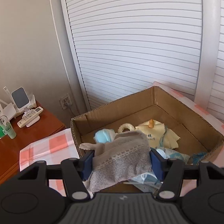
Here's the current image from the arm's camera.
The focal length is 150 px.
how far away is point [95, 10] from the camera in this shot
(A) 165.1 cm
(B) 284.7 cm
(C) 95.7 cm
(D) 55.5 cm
D

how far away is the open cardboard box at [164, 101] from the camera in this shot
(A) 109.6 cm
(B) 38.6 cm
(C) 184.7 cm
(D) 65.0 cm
B

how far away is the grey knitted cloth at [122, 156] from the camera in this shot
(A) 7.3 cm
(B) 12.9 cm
B

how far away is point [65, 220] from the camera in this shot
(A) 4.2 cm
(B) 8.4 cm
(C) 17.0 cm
A

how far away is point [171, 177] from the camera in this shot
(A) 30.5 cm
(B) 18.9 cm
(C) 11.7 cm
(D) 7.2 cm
D

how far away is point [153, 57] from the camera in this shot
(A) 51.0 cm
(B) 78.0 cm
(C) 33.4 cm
A

